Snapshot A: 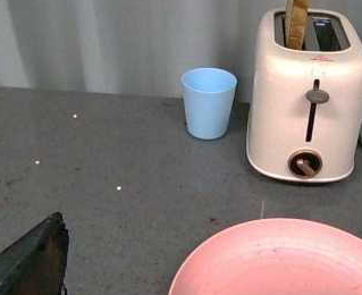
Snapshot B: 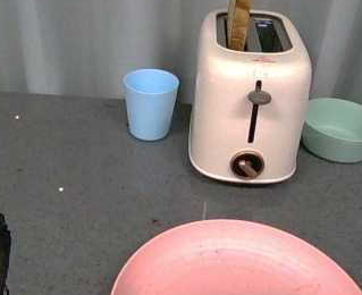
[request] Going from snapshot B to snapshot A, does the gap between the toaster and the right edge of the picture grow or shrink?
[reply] shrink
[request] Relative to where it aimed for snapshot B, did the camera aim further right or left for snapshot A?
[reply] left
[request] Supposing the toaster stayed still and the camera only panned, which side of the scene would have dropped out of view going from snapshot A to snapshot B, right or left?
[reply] left
